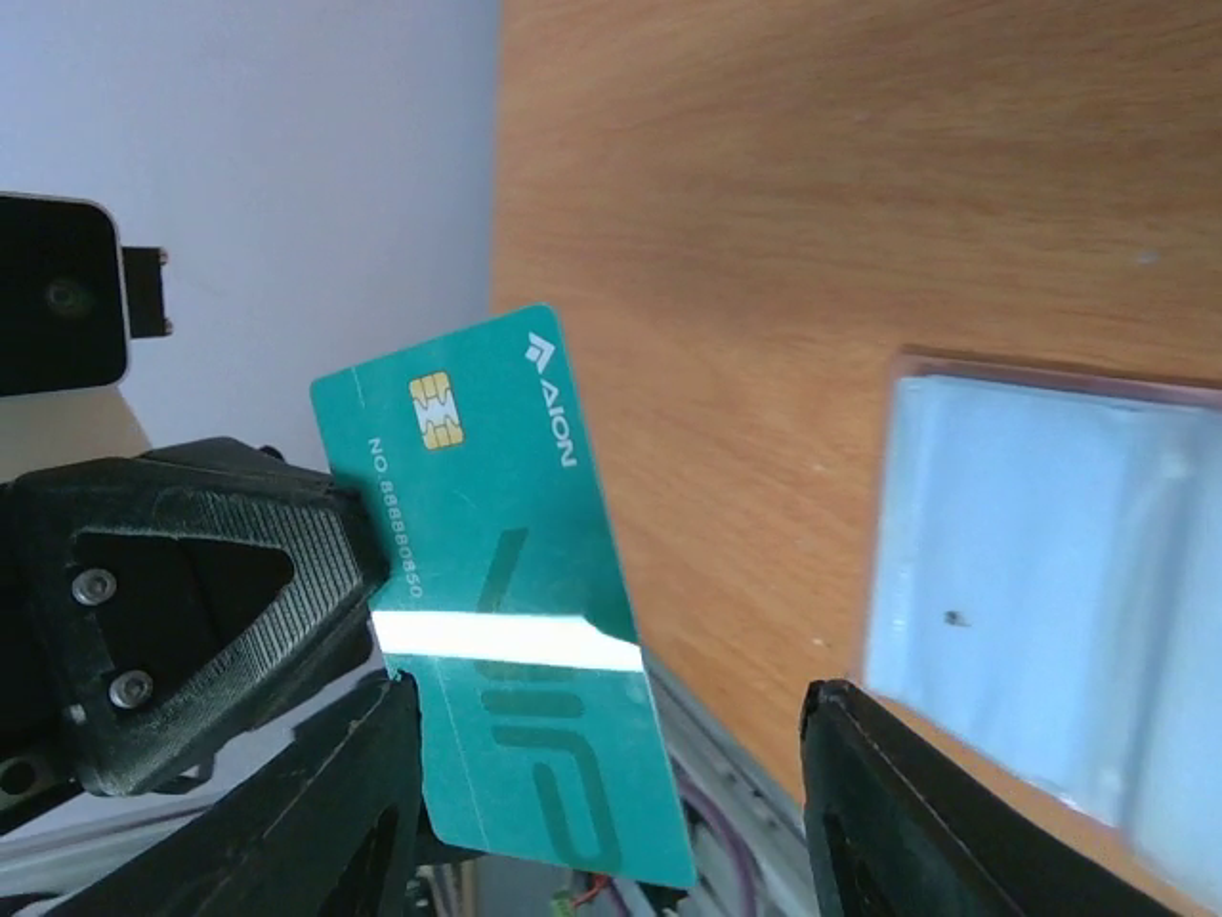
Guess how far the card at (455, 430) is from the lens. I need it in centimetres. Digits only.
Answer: 11.3
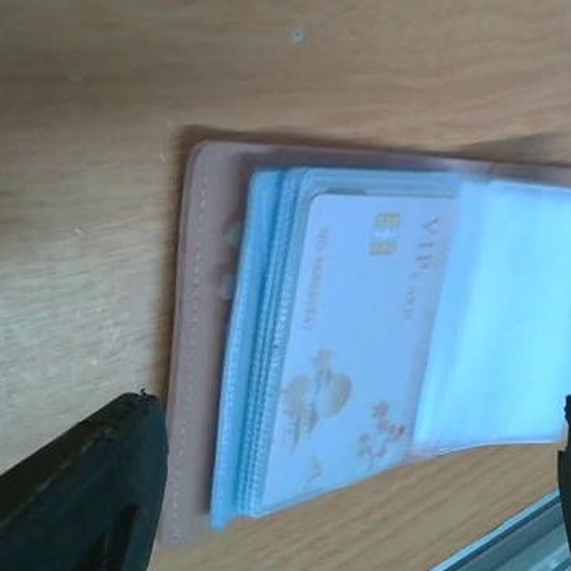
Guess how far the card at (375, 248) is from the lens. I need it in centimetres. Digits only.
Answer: 16.6
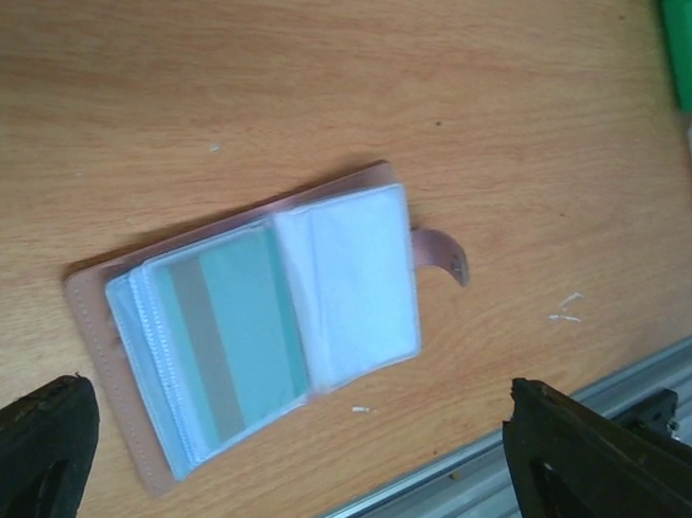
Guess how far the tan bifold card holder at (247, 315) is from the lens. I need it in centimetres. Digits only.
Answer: 20.3
